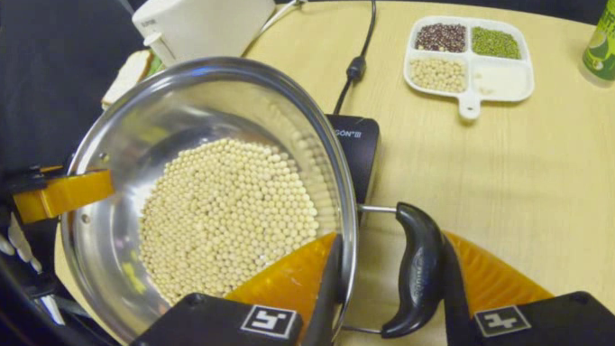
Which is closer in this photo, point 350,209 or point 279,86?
point 350,209

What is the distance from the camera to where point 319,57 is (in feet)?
1.231

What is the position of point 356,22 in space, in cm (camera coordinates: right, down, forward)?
(6.6, -26.4, 39.0)

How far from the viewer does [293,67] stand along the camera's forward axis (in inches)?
14.99

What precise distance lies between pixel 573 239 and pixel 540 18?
1.288 ft

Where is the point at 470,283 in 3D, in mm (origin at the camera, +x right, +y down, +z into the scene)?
(55, 49, 88)

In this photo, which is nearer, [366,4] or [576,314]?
[576,314]

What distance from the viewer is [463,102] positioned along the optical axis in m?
0.261

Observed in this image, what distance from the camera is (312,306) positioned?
0.294 feet

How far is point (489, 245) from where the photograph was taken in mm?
217

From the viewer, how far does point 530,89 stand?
0.782 feet

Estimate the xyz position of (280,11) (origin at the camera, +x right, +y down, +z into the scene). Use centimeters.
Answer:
(-6.5, -31.6, 44.3)

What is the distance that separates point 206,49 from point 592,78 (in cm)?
52.4

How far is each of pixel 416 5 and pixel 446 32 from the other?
0.113 meters

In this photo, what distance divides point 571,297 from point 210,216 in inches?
9.56

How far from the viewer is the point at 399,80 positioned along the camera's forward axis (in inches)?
12.59

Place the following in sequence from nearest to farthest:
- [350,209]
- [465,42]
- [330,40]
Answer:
[350,209], [465,42], [330,40]

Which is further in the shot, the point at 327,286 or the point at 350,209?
the point at 350,209

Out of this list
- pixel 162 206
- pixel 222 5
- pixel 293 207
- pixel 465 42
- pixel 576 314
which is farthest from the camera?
pixel 222 5

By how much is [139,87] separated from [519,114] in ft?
1.276

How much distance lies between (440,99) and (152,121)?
1.000 feet

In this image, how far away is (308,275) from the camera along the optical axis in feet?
0.367

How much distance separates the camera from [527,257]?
0.197m
